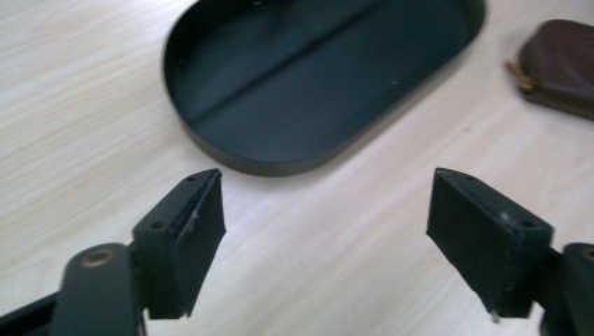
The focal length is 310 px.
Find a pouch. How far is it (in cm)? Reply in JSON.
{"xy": [561, 66], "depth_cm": 25.5}
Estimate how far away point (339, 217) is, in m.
0.211
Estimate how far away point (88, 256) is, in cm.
6.5
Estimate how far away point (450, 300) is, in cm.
20.1
